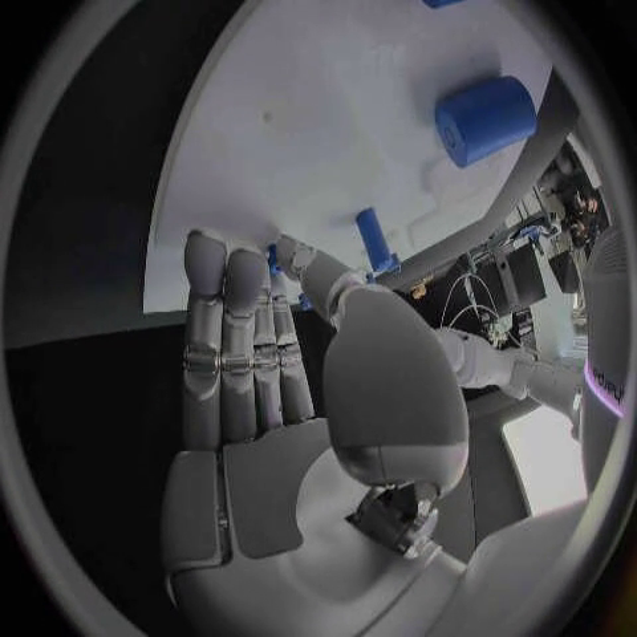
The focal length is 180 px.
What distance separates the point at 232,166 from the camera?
63 millimetres

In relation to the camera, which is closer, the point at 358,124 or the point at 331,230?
the point at 358,124

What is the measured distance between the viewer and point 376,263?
0.12 m

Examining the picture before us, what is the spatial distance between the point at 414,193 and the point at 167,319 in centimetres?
30.7

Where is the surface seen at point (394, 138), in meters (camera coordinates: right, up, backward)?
(0.047, 0.084, -0.078)

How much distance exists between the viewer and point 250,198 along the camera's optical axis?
0.272 feet

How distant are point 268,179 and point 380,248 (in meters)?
0.08

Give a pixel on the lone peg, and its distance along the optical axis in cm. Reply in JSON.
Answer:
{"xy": [376, 239], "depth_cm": 11.9}

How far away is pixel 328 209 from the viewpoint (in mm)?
119

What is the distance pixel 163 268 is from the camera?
99 millimetres

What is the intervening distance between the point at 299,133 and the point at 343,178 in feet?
0.14

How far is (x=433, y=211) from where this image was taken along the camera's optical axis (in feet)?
0.56

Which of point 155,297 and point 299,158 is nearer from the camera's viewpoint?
point 299,158

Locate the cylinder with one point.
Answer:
(486, 120)

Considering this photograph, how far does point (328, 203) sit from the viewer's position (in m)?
0.11

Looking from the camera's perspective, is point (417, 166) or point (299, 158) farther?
point (417, 166)

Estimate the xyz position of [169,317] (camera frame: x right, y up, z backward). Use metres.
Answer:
(-0.196, -0.001, -0.193)

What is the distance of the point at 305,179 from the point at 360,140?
0.03 metres

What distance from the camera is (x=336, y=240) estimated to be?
169 millimetres
